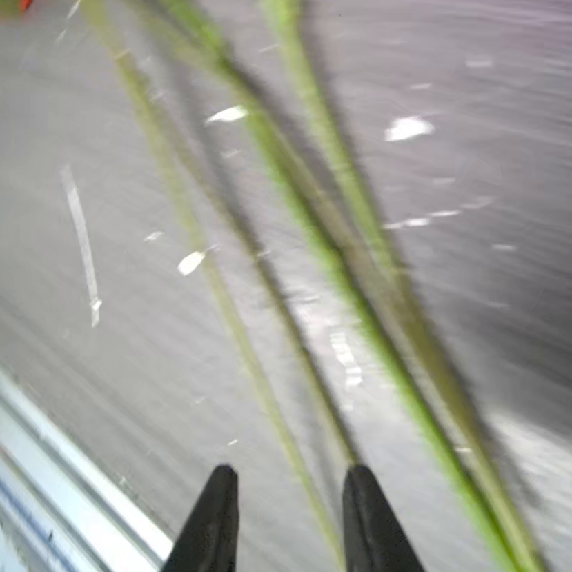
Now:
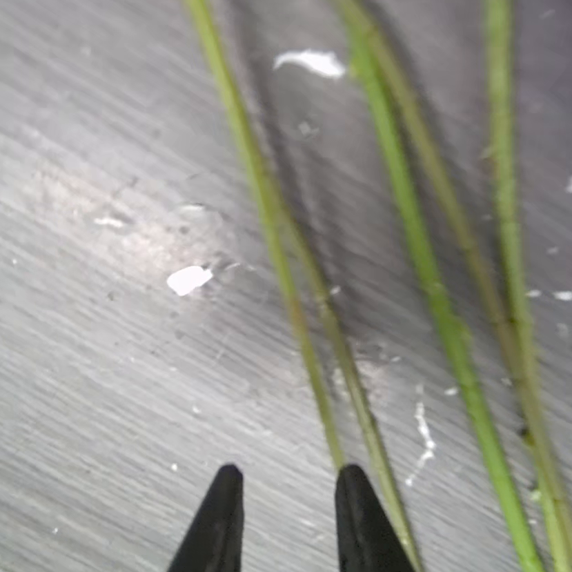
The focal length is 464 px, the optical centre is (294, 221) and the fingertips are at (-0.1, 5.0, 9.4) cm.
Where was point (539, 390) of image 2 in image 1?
[419, 310]
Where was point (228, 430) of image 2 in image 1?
[223, 369]
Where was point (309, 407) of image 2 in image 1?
[266, 345]
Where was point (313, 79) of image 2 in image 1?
[225, 125]
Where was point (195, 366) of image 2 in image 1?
[200, 322]
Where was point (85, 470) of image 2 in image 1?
[159, 404]
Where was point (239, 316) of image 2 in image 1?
[218, 282]
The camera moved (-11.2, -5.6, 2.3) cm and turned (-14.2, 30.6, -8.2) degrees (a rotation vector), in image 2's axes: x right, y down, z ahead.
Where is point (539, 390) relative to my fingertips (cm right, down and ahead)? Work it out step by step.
In image 1: (419, 310)
Lens distortion: small
Corrected for the turn = (419, 310) rotated by (14.2, -30.6, 8.2) degrees = (159, 190)
Disparity in x = 159 - 539 = -380 px
Pixels from centre = 159 - 294 = -135 px
Depth = (focal length × move right - pixels from centre × move ahead) / disparity = (464 × (-11.2) - (-135) × 2.3) / (-380) = (-5196.8 - (-310.5)) / (-380) = -4886.3 / (-380) = 12.9 cm
Right of the camera ≈ 6.9 cm
Down from the camera ≈ 4.4 cm
Offset = (right, down, depth) - fingertips = (6.9, 4.4, 12.9) - (-0.1, 5.0, 9.4) = (7.0, -0.6, 3.5) cm
Is that point where the fingertips would close? no
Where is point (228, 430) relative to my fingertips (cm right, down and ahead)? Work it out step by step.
In image 1: (223, 369)
Lens distortion: small
Corrected for the turn = (223, 369) rotated by (14.2, -30.6, 8.2) degrees = (-92, 236)
Disparity in x = -92 - 228 = -320 px
Pixels from centre = -92 - 294 = -386 px
Depth = (focal length × move right - pixels from centre × move ahead) / disparity = (464 × (-11.2) - (-386) × 2.3) / (-320) = (-5196.8 - (-887.8)) / (-320) = -4309 / (-320) = 13.5 cm
Right of the camera ≈ -1.9 cm
Down from the camera ≈ 5.7 cm
Offset = (right, down, depth) - fingertips = (-1.9, 5.7, 13.5) - (-0.1, 5.0, 9.4) = (-1.8, 0.7, 4.1) cm
Is that point where the fingertips would close? no
